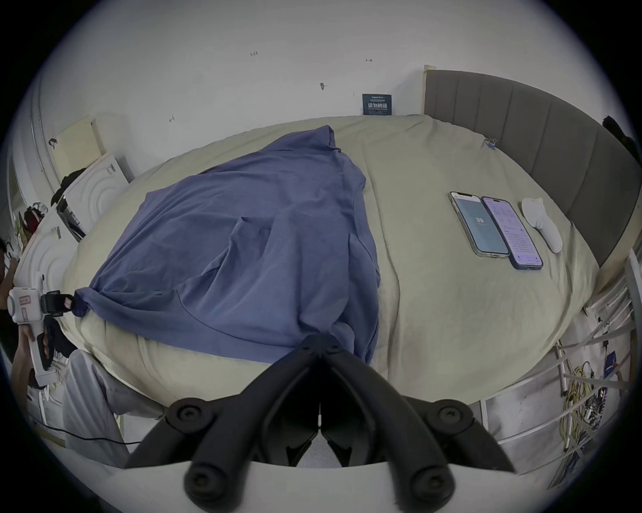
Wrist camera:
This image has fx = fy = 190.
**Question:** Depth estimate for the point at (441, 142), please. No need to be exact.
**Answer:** approximately 425 mm

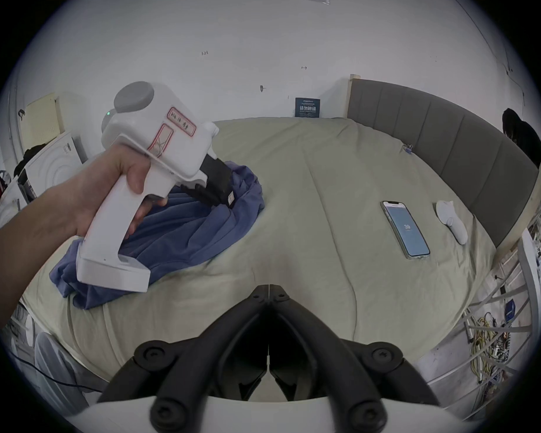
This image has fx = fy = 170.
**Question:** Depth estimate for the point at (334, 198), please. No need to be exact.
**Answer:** approximately 323 mm

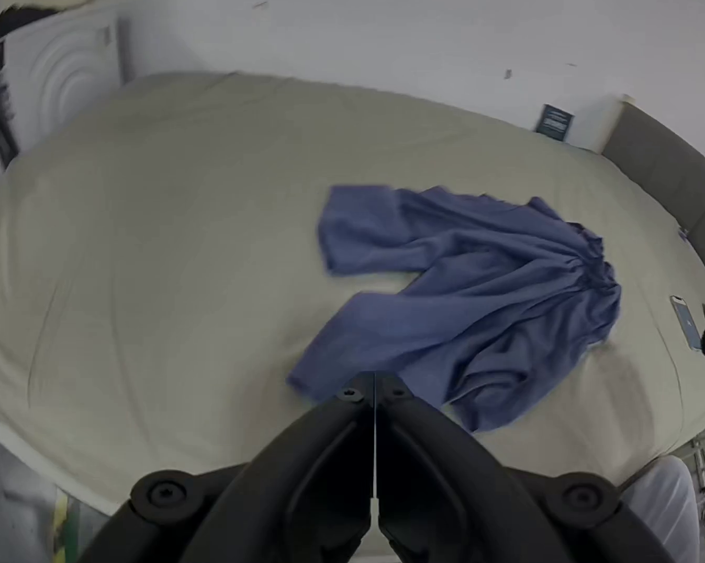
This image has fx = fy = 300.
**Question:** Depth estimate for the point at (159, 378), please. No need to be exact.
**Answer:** approximately 225 mm

